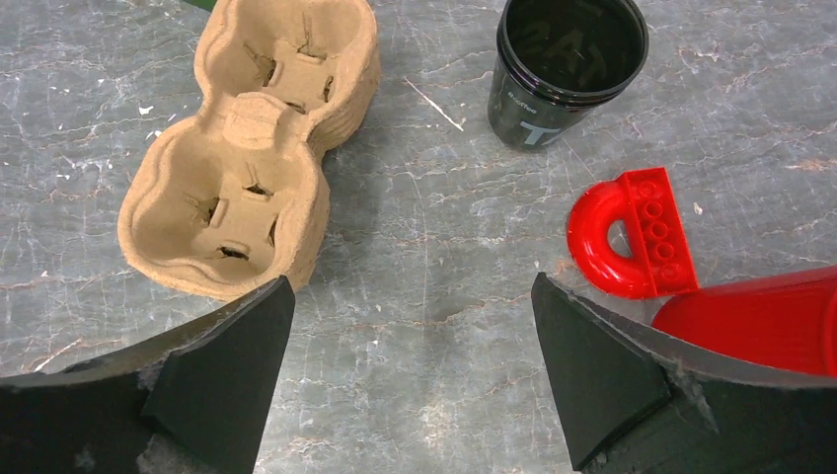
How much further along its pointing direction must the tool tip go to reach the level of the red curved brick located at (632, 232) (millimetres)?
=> 126mm
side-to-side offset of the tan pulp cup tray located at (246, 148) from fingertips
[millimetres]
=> 100mm to the left
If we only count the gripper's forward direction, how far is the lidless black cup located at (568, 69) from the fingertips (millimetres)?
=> 206mm
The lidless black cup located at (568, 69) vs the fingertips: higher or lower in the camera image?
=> higher
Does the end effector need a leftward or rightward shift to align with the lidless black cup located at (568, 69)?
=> right
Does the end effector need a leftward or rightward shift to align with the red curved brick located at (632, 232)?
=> right
